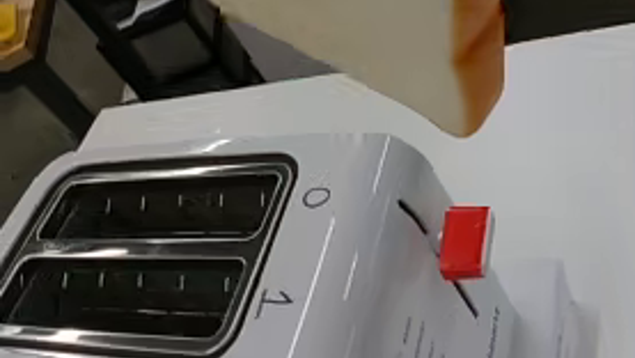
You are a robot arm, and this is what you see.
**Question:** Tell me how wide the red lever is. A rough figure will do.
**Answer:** 21 millimetres.

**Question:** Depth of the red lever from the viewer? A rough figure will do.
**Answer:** 308 millimetres.

